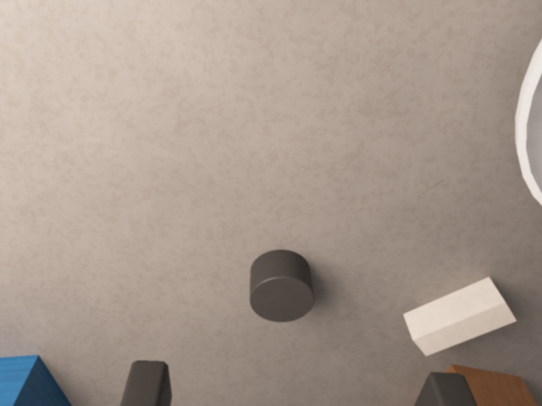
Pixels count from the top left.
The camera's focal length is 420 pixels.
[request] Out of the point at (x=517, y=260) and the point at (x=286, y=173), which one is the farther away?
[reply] It would be the point at (x=517, y=260).
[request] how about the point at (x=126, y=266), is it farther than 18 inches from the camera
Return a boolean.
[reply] false
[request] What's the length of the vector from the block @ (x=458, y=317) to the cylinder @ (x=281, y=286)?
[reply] Roughly 4.2 inches.
